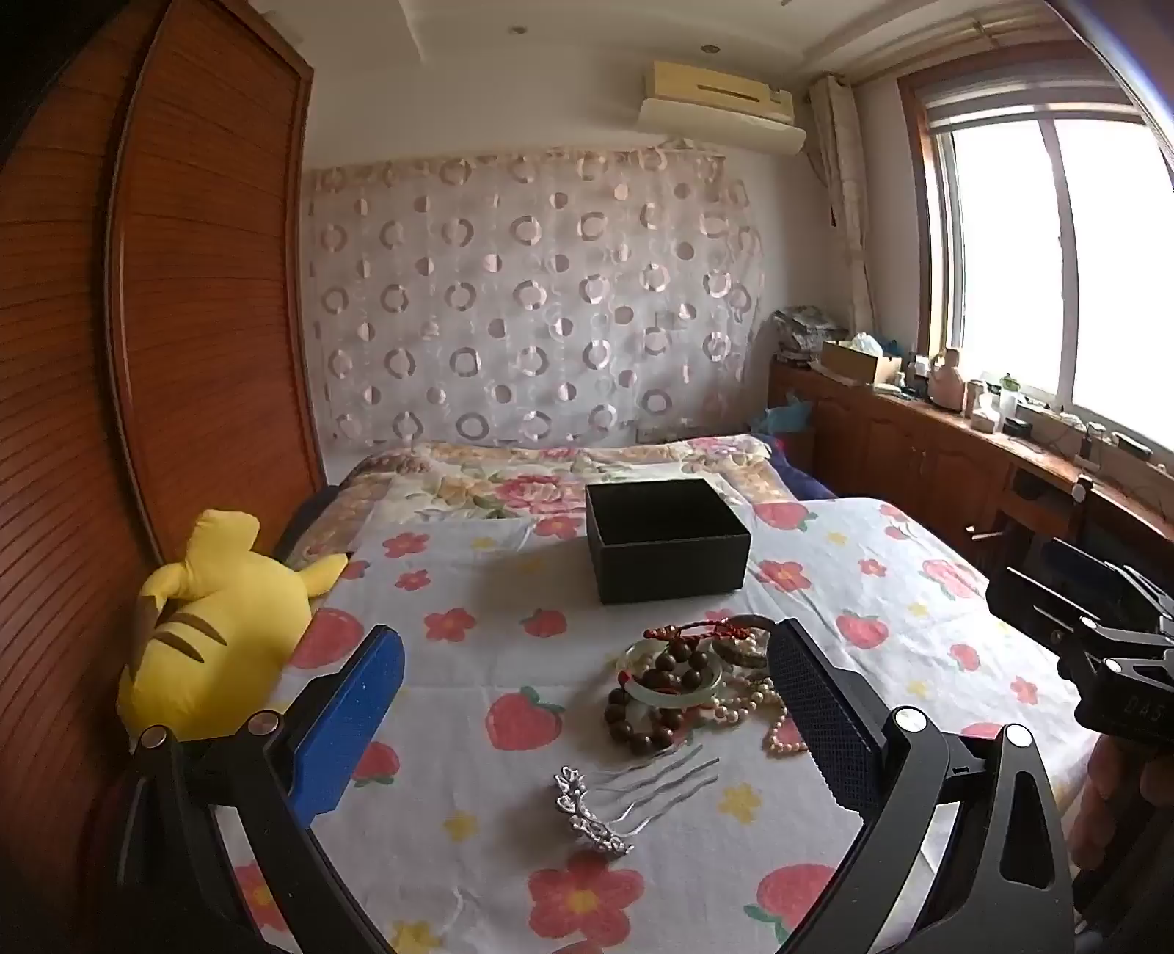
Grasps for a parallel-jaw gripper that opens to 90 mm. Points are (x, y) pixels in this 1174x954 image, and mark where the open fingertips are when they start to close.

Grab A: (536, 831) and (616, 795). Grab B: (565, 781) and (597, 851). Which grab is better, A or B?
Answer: A

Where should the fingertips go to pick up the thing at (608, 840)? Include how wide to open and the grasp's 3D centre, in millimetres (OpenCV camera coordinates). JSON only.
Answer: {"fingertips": [[545, 834], [614, 801]], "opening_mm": 42, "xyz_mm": [-3, 166, 193]}

